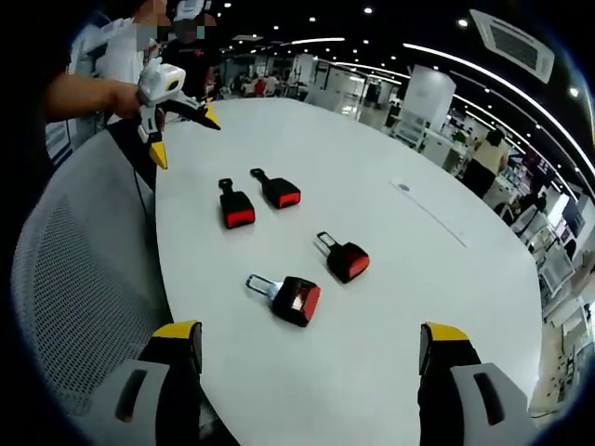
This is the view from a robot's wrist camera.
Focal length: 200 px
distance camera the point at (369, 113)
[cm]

Around 433.8 centimetres.

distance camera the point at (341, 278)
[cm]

Around 26.2 centimetres.

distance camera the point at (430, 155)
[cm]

Around 244.3 centimetres.

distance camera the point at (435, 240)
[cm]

Around 37.1 centimetres.

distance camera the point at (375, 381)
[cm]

Around 16.7 centimetres.

